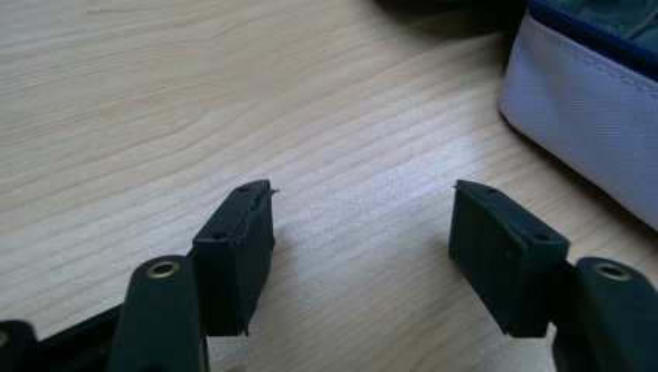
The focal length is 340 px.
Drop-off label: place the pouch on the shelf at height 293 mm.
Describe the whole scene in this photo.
A light wood-grain surface fills most of the view, with two dark gripper fingers reaching in from the bottom and a gap between them. Part of a pale fabric item with a dark blue zipper edge is at the upper right, and a dark shape is partly visible at the top.

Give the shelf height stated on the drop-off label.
The label gives a shelf height of 293 mm.

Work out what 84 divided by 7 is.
84 divided by 7 is 12.

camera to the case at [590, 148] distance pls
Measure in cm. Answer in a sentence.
The camera sees the case at [590, 148] at a depth of 11.2 cm.

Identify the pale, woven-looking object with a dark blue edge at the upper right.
It looks like part of a fabric case or pouch with a zipper.

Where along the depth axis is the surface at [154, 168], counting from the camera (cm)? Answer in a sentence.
Measured from the camera, the surface at [154, 168] is 12.4 cm away.

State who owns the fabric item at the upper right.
I can't tell who owns it from the photo.

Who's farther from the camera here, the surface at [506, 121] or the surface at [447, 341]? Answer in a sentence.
Depth comparison of the surface at [506, 121] and the surface at [447, 341]: the farther is the surface at [506, 121].

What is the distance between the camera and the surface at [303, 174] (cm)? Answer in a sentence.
The surface at [303, 174] appears at a camera distance of 12.3 cm.

